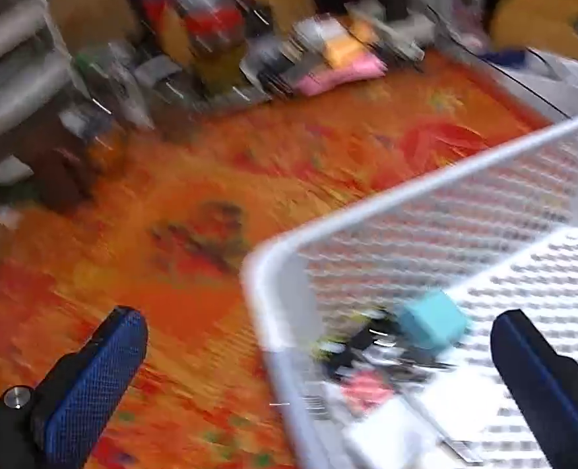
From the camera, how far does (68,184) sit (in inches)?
20.49

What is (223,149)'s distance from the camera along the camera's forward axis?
557 millimetres

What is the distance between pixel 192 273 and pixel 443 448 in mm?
292

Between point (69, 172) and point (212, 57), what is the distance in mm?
266

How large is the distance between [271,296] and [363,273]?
82mm

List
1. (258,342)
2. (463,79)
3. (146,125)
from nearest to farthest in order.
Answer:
(258,342)
(463,79)
(146,125)

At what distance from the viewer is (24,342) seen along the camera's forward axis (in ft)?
1.32

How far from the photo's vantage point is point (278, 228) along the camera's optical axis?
0.43 m

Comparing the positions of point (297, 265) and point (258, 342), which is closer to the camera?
point (297, 265)

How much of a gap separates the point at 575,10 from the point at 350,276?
0.70 m

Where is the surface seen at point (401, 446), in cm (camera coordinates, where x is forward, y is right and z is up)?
(24.7, 7.4, -14.9)

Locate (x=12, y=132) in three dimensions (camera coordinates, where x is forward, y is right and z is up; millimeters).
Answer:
(511, -431, 145)

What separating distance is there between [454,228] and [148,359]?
0.29 metres

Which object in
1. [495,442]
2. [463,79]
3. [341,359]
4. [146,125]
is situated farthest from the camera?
[146,125]

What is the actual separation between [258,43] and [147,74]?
186mm

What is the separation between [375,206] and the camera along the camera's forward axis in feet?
0.82

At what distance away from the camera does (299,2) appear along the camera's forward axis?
36.01 inches

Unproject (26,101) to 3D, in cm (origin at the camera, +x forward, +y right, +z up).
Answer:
(50.1, -40.4, 18.8)

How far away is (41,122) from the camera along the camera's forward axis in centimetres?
52.7

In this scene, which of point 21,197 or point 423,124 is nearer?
point 423,124

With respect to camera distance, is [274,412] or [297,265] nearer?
[297,265]

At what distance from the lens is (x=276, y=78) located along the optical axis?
57.7 centimetres

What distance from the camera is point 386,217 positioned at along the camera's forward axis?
0.832ft
